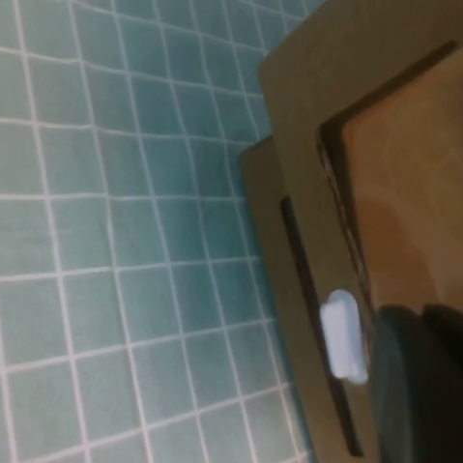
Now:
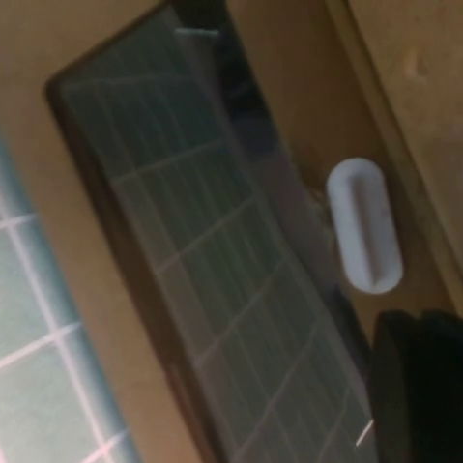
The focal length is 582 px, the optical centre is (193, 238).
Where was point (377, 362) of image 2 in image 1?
on the gripper
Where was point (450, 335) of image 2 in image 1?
on the gripper
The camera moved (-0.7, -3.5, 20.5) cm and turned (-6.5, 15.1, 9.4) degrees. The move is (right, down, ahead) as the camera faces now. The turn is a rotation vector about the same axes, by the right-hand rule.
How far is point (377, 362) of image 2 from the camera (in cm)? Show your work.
Match in image 1: it moves with the camera, so can't triangulate
Depth ≈ 11.2 cm
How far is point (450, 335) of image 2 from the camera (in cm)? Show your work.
Match in image 1: it moves with the camera, so can't triangulate
Depth ≈ 10.0 cm
